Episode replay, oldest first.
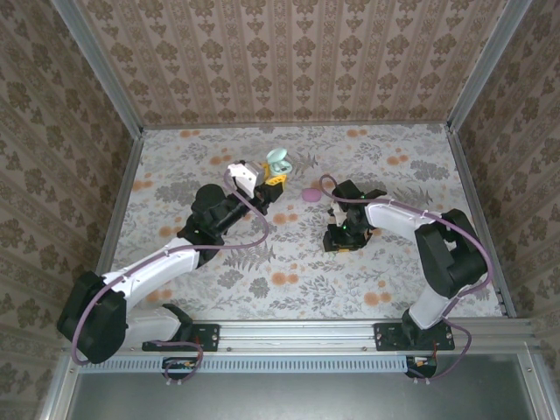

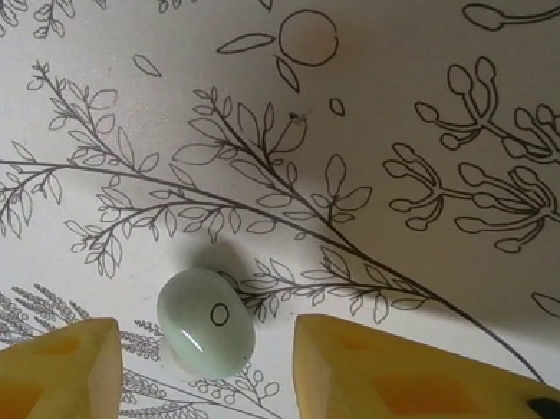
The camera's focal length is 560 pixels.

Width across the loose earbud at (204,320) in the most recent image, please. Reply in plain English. Somewhere near 1.5 centimeters.
